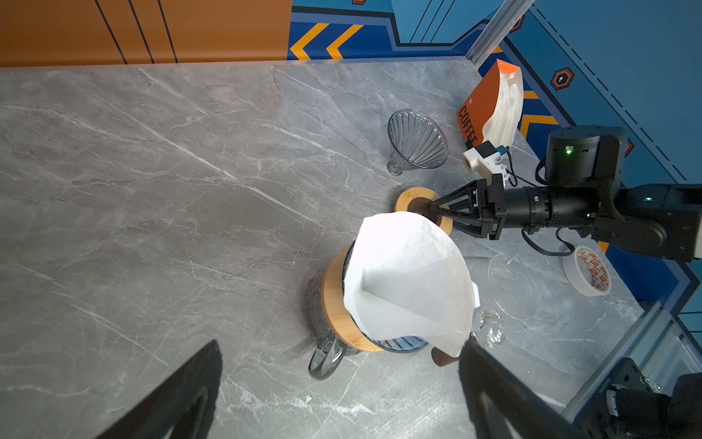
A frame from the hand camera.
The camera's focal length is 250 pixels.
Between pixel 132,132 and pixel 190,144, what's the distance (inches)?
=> ~2.9 inches
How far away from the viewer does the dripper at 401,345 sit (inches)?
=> ~7.1 inches
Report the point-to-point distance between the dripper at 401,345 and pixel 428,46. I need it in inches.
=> ~28.7 inches
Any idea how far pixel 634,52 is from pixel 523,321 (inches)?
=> ~22.3 inches
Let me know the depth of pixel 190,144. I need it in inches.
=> ~14.4 inches
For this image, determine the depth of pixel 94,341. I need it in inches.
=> ~10.0 inches
